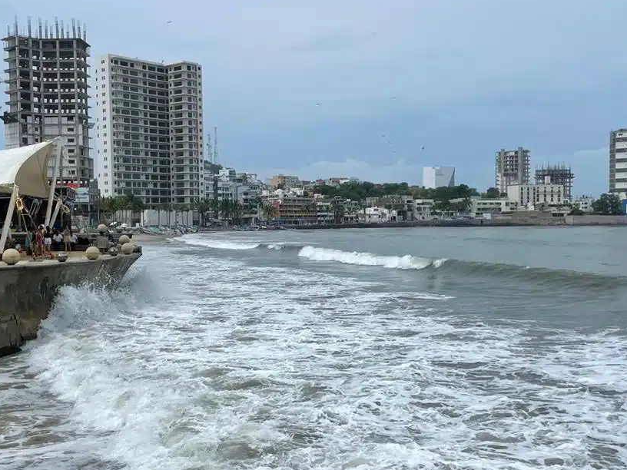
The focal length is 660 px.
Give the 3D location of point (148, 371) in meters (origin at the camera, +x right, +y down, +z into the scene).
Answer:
(-2.70, 2.24, 10.66)

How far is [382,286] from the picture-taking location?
27324 millimetres

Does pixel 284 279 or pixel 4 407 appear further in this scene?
pixel 284 279

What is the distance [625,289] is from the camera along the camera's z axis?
80.6 ft

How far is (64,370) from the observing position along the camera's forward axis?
1114cm

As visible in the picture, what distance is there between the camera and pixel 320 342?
13.6 meters

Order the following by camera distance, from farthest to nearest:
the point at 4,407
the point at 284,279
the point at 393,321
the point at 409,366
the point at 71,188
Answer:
1. the point at 71,188
2. the point at 284,279
3. the point at 393,321
4. the point at 409,366
5. the point at 4,407

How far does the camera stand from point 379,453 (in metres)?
6.82

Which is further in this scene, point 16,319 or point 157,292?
point 157,292

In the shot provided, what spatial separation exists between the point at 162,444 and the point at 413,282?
22.5 meters

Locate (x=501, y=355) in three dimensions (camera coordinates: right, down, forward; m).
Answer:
(3.43, 2.22, 12.28)

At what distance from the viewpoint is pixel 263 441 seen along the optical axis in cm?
713

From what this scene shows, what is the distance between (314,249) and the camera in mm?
57571

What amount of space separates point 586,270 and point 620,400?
2828cm

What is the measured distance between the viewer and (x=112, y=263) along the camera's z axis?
1991cm

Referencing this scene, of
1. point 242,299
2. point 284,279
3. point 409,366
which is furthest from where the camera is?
point 284,279

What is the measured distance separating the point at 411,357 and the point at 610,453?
528 cm

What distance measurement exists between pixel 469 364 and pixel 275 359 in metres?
3.34

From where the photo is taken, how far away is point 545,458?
6707 mm

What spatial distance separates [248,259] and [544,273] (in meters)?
24.6

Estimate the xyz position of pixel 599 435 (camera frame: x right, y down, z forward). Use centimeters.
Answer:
(316, 223, 744)

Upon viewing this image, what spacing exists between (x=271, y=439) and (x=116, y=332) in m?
8.73

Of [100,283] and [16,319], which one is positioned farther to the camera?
[100,283]
